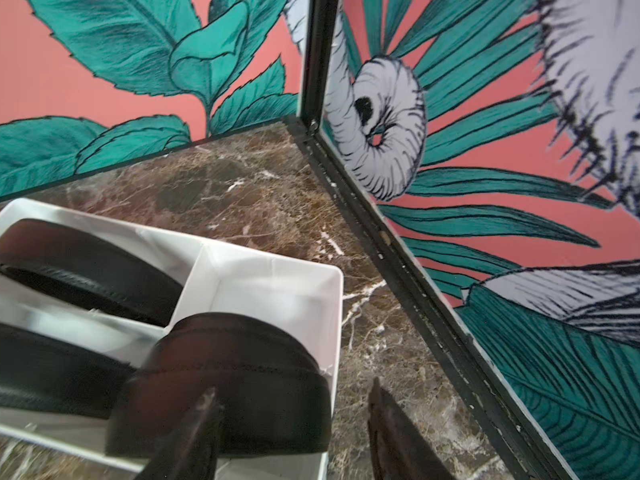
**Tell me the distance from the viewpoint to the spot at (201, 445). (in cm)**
7

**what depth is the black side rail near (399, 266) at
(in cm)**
37

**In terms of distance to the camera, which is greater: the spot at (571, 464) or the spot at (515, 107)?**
spot at (571, 464)

